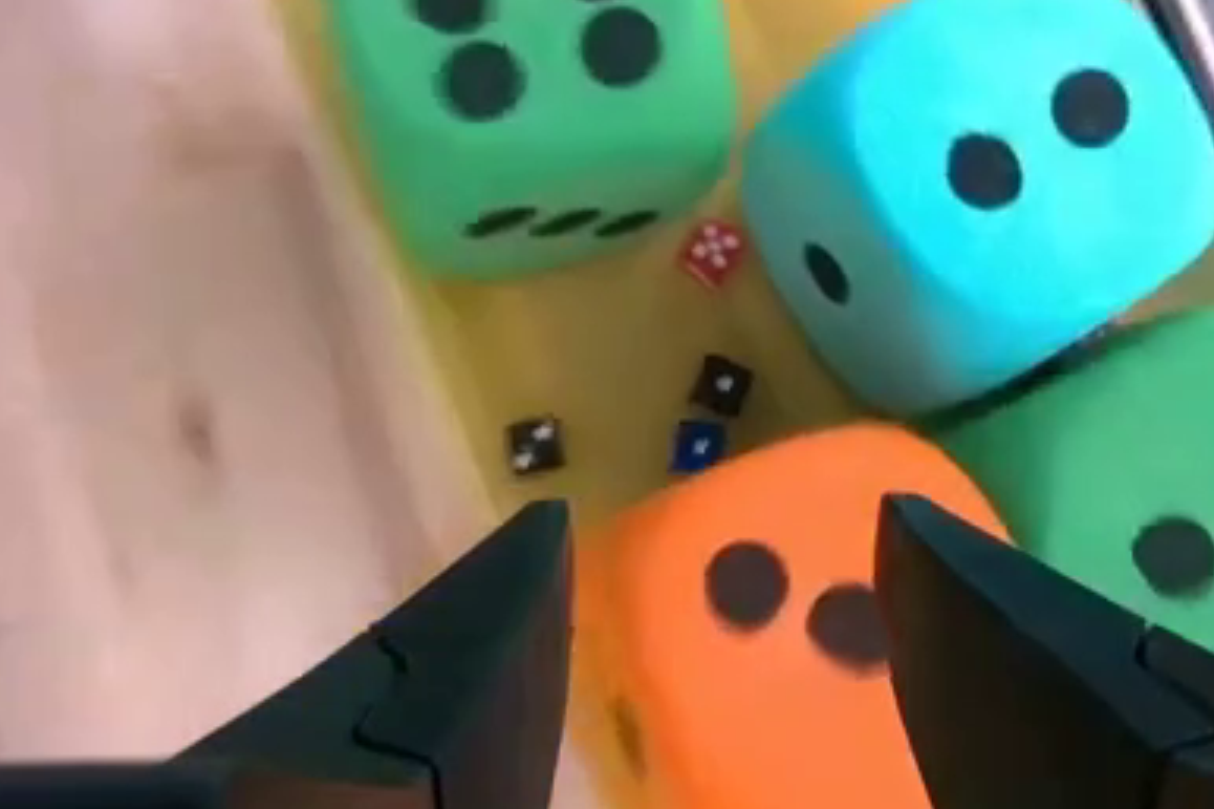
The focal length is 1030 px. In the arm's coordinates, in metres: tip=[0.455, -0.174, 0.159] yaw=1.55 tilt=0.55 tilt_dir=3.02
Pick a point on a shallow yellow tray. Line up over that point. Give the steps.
Shallow yellow tray: at (473, 338)
Where the gripper would land: (682, 571)
Gap right in the image ≈ -0.049 m
Gap up in the image ≈ 0.062 m
Image right, in the arm's axes = (cos(yaw), sin(yaw)) = (cos(1.55), sin(1.55)) = (0.021, 1.000)
Image up, in the arm's axes = (-sin(yaw), cos(yaw)) = (-1.000, 0.021)
Move = gap right * image right + gap up * image up = -0.049 * (0.021, 1.000) + 0.062 * (-1.000, 0.021) = (-0.063, -0.048) m
New position = tip + move = (0.455, -0.174) + (-0.063, -0.048) = (0.392, -0.222) m
Length of the move = sqrt((-0.063)^2 + (-0.048)^2) = 0.079 m
Already lined up (within 0.02 m)? 0.079 >= 0.02, so no
